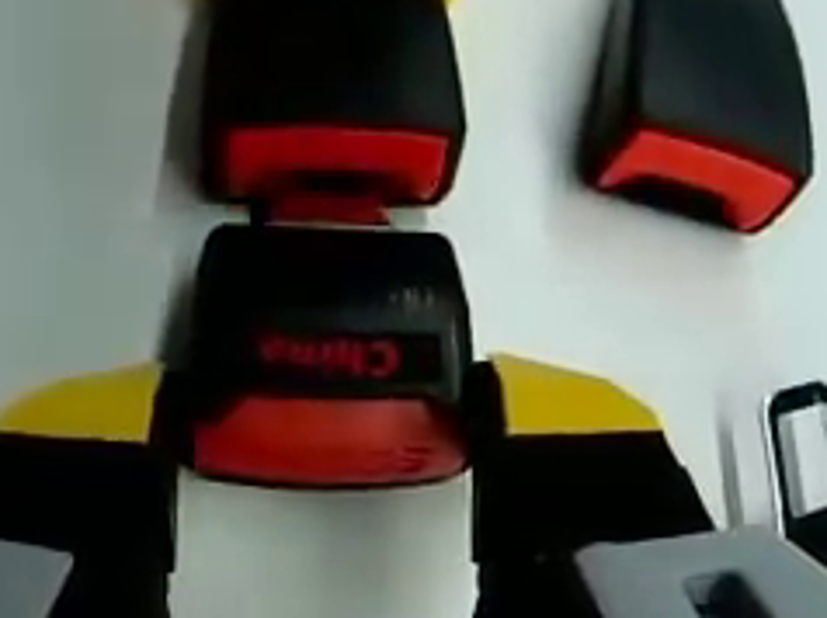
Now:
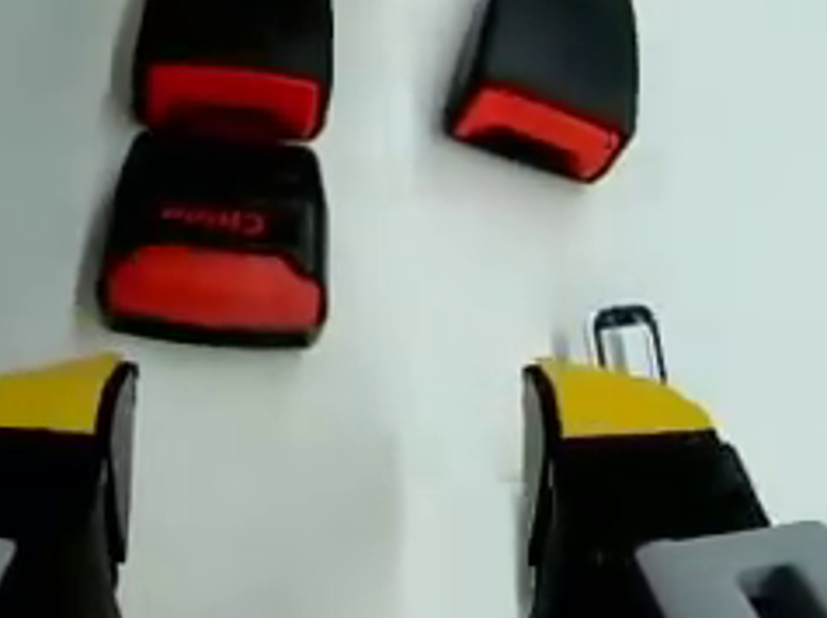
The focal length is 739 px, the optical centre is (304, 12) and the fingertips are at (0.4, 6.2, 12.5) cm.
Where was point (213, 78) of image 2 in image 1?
[306, 139]
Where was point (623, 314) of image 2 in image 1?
[801, 395]
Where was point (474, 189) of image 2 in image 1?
[619, 249]
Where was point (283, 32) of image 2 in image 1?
[389, 75]
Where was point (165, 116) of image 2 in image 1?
[246, 190]
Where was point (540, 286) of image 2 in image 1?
[705, 365]
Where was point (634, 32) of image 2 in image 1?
[792, 47]
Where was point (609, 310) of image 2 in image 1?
[786, 392]
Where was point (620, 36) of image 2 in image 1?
[780, 53]
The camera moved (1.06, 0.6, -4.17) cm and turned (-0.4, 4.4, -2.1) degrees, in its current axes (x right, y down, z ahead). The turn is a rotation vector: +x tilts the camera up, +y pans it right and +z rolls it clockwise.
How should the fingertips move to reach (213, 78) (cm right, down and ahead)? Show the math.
In image 1: (306, 139)
Lens distortion: small
With the camera's turn undone = (306, 139) rotated by (0.4, -4.4, 2.1) degrees = (245, 133)
Shift in y = 133 - 78 = 55 px
Pixels from centre = 133 - 12 = 121 px
Depth = (focal length * move down - pixels from centre * move ahead) / shift = (739 * 0.6 - 121 * (-4.17)) / 55 = (443.4 - (-504.57)) / 55 = 947.97 / 55 = 17.2 cm
Right of the camera = (x - centre x) * depth / focal length = (213 - 304) * 17.2 / 739 = -2.1 cm
Down from the camera = (y - centre y) * depth / focal length = (78 - 12) * 17.2 / 739 = 1.5 cm
From the fingertips = (right, down, depth) - fingertips = (-2.1, 1.5, 17.2) - (0.4, 6.2, 12.5) = (-2.5, -4.7, 4.7) cm
Between the fingers? no
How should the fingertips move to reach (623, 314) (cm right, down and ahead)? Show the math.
In image 1: (801, 395)
Lens distortion: too large to triangulate
Estimated depth: about 17.1 cm
Right of the camera: about 8.4 cm
Down from the camera: about 8.0 cm
From the fingertips = (right, down, depth) - fingertips = (8.4, 8.0, 17.1) - (0.4, 6.2, 12.5) = (8.0, 1.8, 4.6) cm
Between the fingers? no
